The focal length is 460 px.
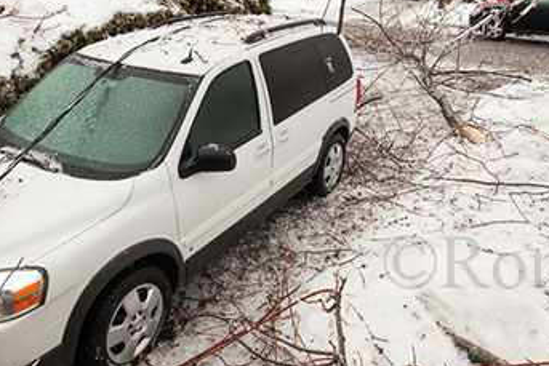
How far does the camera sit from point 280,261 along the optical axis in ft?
13.0

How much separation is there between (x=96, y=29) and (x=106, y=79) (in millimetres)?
2725

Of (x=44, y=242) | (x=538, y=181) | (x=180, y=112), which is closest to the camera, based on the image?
(x=44, y=242)

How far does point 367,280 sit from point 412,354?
0.69 metres

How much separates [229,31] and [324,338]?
2.60 meters

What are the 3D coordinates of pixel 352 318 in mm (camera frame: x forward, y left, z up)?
(3262, -521, -920)

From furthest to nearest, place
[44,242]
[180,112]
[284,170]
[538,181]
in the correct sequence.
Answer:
[538,181]
[284,170]
[180,112]
[44,242]

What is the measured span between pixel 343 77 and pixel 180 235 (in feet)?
8.82

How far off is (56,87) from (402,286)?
2.99m

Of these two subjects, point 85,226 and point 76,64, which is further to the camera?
point 76,64

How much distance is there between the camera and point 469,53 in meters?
12.4

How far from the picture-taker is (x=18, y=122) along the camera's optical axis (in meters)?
3.22

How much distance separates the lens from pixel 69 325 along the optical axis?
242cm

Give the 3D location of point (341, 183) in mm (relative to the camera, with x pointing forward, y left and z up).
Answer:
(5262, -733, 18)

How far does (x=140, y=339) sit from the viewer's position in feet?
9.48

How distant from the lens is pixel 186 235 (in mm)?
3049

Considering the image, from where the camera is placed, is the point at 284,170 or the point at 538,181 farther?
the point at 538,181

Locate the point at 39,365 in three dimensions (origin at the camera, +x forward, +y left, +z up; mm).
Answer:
(2348, 1216, -928)

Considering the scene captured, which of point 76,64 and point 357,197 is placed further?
point 357,197

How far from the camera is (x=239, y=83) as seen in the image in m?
3.44

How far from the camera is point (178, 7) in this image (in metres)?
6.85

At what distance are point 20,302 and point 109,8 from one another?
4730 mm

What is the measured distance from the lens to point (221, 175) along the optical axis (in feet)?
10.6
